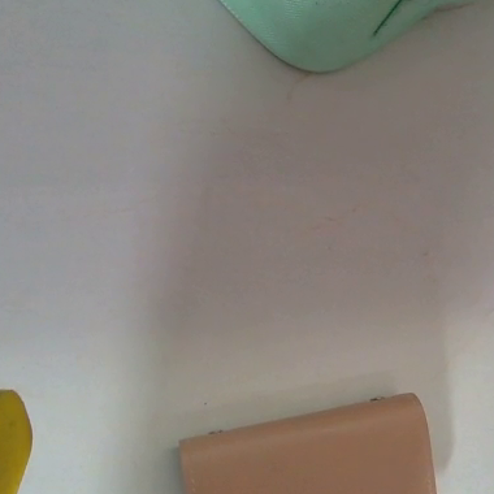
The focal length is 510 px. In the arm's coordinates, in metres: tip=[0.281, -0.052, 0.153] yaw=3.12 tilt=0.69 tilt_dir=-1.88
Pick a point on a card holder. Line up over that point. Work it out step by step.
Card holder: at (345, 472)
Where the gripper would land: (212, 368)
Offset right in the image ~ 0.052 m
Offset up in the image ~ -0.041 m
Image right, in the arm's axes = (cos(yaw), sin(yaw)) = (cos(3.12), sin(3.12)) = (-1.000, 0.022)
Image up, in the arm's axes = (-sin(yaw), cos(yaw)) = (-0.022, -1.000)
Move = offset right * image right + offset up * image up = 0.052 * (-1.000, 0.022) + (-0.041) * (-0.022, -1.000) = (-0.051, 0.042) m
New position = tip + move = (0.281, -0.052) + (-0.051, 0.042) = (0.230, -0.010) m
Distance to move = sqrt((-0.051)**2 + 0.042**2) = 0.066 m
Lined up already (within 0.02 m)? 0.066 >= 0.02, so no
